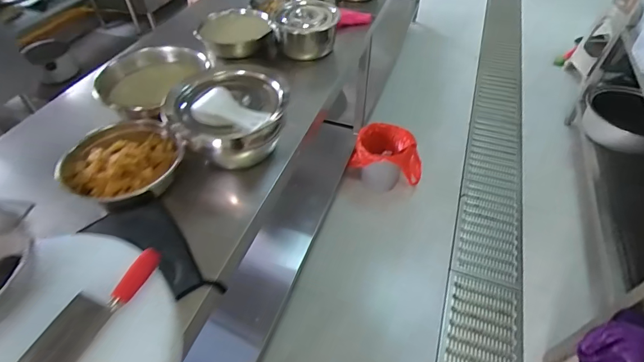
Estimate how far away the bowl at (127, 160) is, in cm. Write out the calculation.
Opposite edges: (60, 184), (183, 143)
Real span ≈ 32.0 cm
Span in the image = √((183 − 60)² + (184 − 143)²) = 130 px
Focal length ≈ 360 px
Depth = focal length × real span ÷ span in the image = 360 × 32.0 ÷ 130 = 88.6 cm
